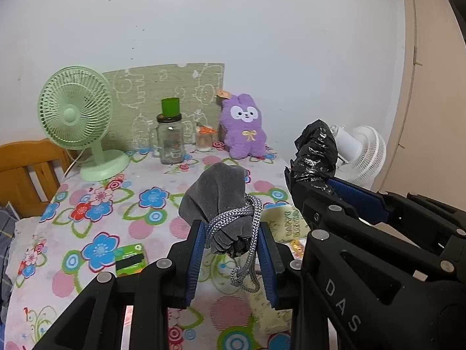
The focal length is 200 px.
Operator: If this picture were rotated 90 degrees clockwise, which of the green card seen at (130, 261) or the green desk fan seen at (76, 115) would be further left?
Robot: The green card
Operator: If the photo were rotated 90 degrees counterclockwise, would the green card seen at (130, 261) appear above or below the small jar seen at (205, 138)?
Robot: Below
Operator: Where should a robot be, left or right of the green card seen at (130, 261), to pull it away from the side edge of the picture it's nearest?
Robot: Right
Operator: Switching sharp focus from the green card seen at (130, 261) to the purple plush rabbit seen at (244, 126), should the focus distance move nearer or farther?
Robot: Farther
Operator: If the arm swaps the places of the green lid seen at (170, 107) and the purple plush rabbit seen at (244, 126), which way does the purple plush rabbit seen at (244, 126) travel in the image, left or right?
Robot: Left
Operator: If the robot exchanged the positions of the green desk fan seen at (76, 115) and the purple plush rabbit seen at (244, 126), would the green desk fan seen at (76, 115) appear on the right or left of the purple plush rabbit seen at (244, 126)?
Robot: Right
